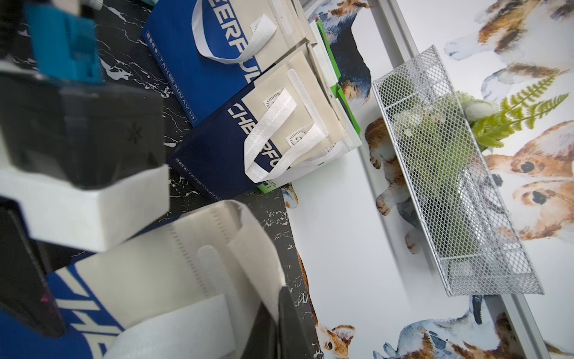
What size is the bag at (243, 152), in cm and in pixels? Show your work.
Actual size ≈ 25.2 cm
Opposite edges: (197, 187), (325, 91)
Size in pixels = √((325 - 197)² + (187 - 91)²) = 160 px
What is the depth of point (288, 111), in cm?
24.3
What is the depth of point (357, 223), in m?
0.525
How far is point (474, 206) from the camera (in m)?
0.313
